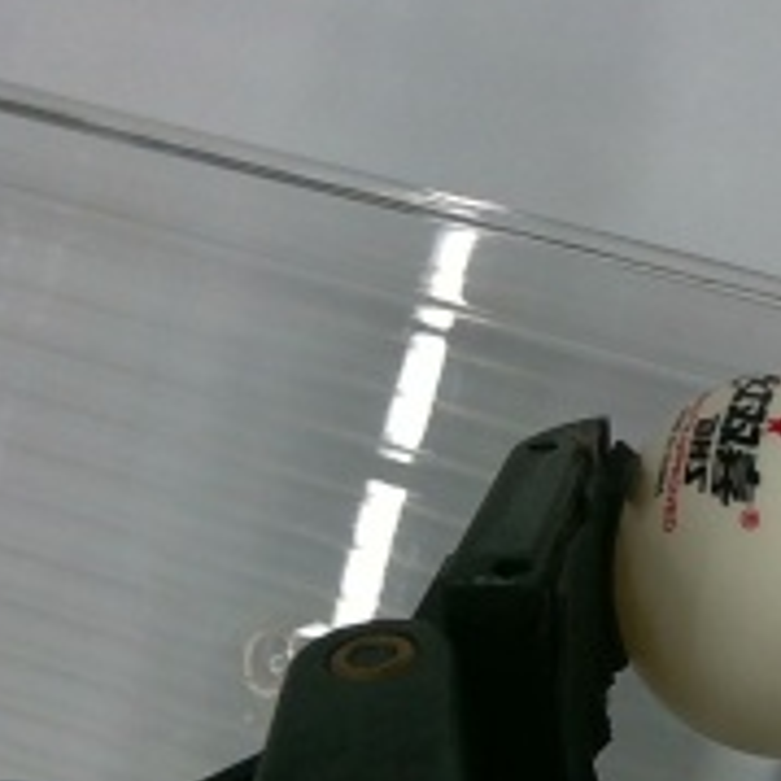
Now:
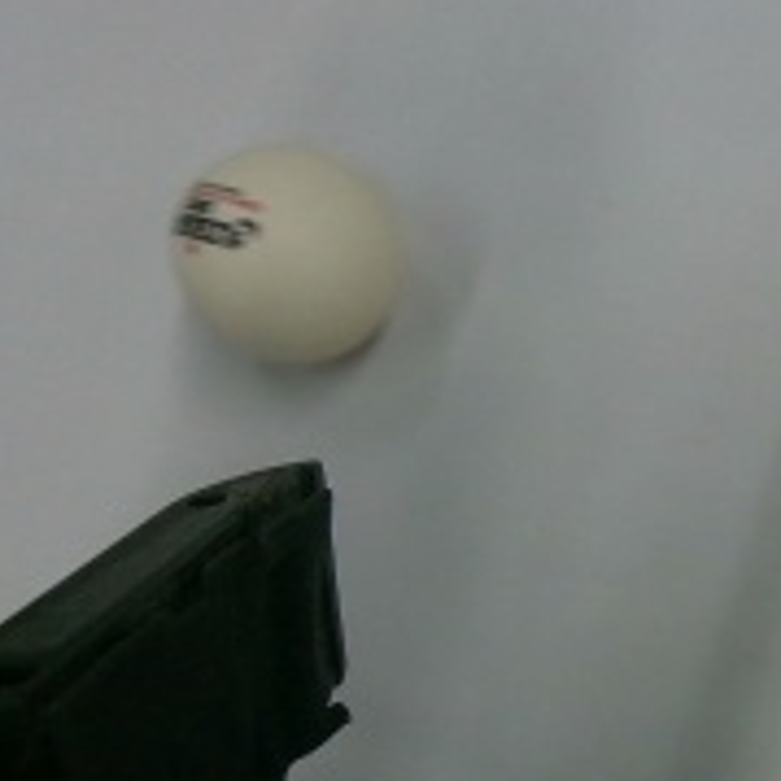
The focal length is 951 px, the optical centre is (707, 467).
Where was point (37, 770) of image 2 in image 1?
on the gripper
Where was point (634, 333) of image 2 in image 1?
out of view
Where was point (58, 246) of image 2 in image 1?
out of view
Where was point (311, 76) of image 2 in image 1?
out of view
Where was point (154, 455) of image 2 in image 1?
out of view
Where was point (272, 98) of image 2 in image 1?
out of view
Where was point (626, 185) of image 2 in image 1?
out of view
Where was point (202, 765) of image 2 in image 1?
on the gripper
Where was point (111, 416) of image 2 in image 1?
out of view
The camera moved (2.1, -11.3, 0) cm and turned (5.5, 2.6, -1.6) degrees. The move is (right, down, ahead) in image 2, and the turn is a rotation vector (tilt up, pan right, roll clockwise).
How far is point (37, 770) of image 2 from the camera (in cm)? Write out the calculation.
Same point in image 1: it moves with the camera, so can't triangulate
Depth ≈ 5.7 cm
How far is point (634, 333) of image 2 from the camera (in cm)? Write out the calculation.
Same point in image 1: out of view, so can't triangulate
Depth ≈ 19.7 cm
